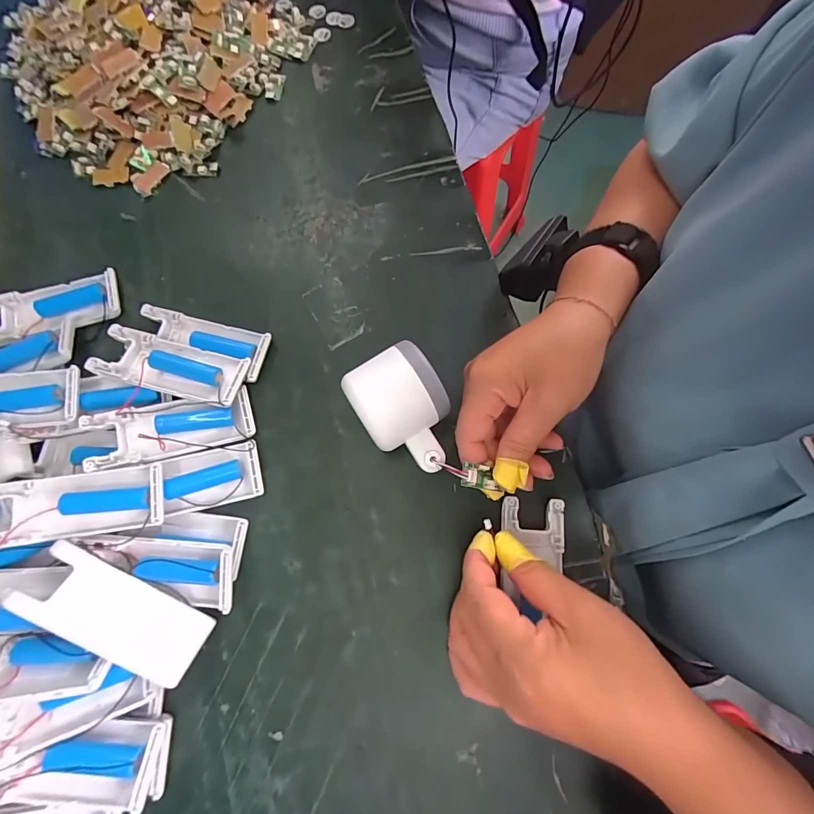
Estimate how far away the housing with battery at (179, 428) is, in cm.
28.0
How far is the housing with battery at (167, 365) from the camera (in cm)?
29.1
